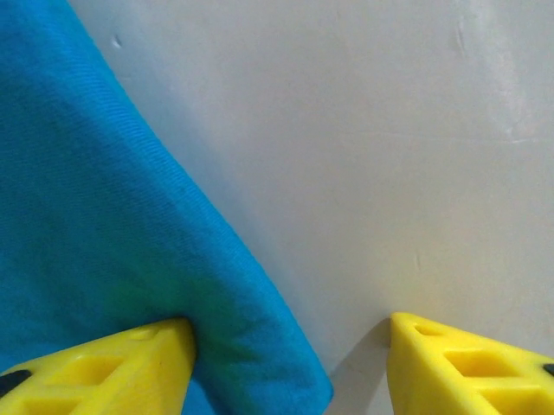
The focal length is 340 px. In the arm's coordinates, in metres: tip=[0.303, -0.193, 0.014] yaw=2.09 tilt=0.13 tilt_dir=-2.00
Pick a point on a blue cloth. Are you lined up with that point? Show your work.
Blue cloth: at (114, 244)
Going straight down, the gripper lands at: (283, 333)
Gap right in the image ≈ -0.039 m
Gap up in the image ≈ 0.030 m
Image right, in the arm's axes = (cos(yaw), sin(yaw)) = (cos(2.09), sin(2.09)) = (-0.496, 0.868)
Image up, in the arm's axes = (-sin(yaw), cos(yaw)) = (-0.868, -0.496)
Move = gap right × image right + gap up × image up = -0.039 × (-0.496, 0.868) + 0.030 × (-0.868, -0.496) = (-0.007, -0.049) m
Target = tip + move = (0.303, -0.193) + (-0.007, -0.049) = (0.296, -0.242) m
Length of the move = √((-0.007)² + (-0.049)²) = 0.049 m
Lined up (within 0.02 m)? 0.049 ≥ 0.02, so no
